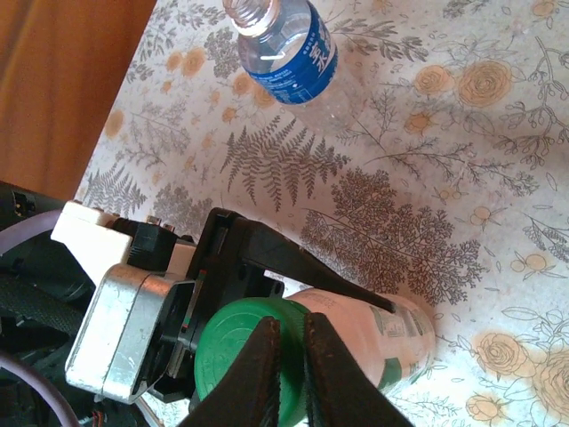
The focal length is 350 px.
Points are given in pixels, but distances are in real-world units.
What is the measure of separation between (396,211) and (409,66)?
0.432ft

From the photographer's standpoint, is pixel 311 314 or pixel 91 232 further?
pixel 91 232

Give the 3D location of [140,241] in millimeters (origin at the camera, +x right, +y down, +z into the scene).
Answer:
(-53, 9, 125)

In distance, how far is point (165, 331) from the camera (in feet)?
0.40

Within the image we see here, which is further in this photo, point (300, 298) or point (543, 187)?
point (543, 187)

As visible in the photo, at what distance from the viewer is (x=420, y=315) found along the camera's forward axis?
9.70 inches

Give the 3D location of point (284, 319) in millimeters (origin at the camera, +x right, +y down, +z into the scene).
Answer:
(-1, 29, 99)

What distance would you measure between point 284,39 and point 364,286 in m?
0.20

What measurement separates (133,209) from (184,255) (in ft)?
1.11

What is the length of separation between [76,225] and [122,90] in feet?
1.64

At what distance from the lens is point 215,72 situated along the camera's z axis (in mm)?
439

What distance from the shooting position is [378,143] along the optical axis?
0.31 m

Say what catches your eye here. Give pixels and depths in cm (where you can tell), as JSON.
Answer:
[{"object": "clear bottle", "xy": [287, 49]}, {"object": "green cap", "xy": [233, 351]}, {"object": "white bottle", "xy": [391, 334], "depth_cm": 16.1}]

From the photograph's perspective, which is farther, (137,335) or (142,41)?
(142,41)

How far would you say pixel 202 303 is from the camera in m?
0.17

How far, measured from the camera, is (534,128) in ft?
0.82

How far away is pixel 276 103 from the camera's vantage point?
37.8 centimetres

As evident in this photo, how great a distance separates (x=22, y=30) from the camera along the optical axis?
48.7 cm
